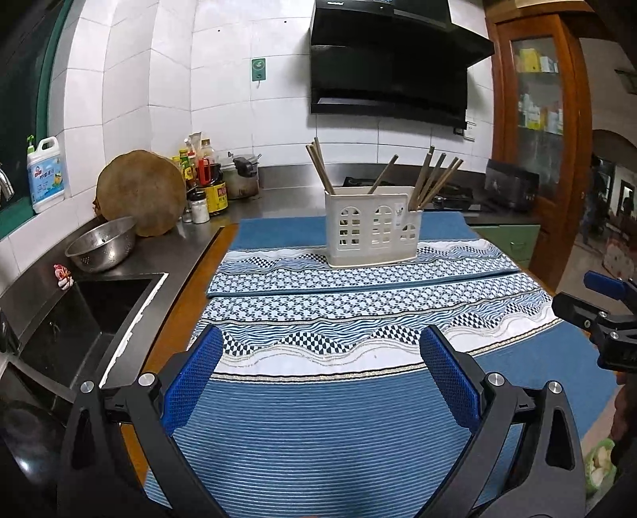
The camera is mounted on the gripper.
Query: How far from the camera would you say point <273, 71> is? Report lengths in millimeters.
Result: about 951 millimeters
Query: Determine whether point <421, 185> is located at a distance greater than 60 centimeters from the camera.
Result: no
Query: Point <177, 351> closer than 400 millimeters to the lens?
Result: yes
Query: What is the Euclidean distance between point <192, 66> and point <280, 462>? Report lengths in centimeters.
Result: about 151.3 centimeters
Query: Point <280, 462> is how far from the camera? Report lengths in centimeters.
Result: about 17.0 centimeters
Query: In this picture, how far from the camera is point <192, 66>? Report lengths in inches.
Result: about 33.5 inches
